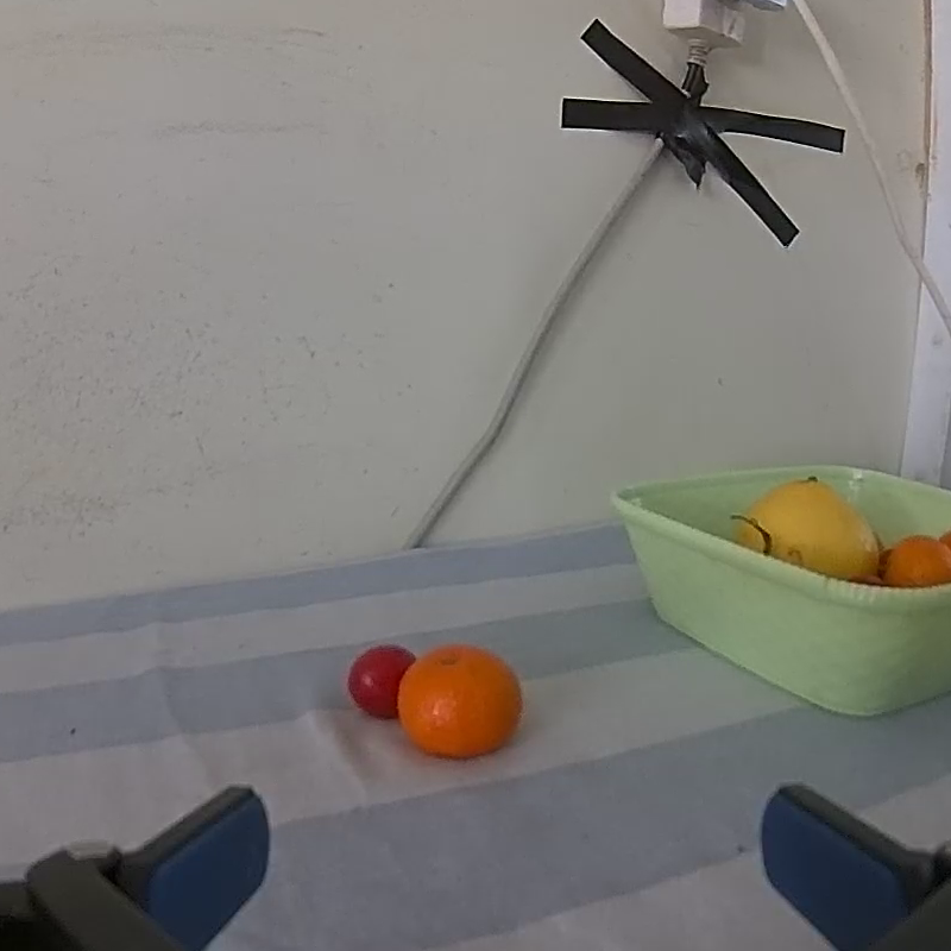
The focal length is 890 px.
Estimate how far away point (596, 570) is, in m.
0.454
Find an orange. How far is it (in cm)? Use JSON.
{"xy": [919, 562], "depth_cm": 33.6}
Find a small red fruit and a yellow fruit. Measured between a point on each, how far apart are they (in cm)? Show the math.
Small red fruit: at (377, 675), depth: about 28.7 cm
Yellow fruit: at (806, 524), depth: about 34.9 cm
Difference in the image plane: about 17.2 cm
Depth difference = 34.9 - 28.7 = 6.2 cm
Straight-line distance = sqrt(difference in the image plane^2 + depth difference^2) = sqrt(17.2^2 + 6.2^2) = 18.3 cm
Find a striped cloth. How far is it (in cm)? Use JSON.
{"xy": [568, 885], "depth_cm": 21.6}
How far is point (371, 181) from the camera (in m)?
0.424
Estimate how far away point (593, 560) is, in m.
0.474
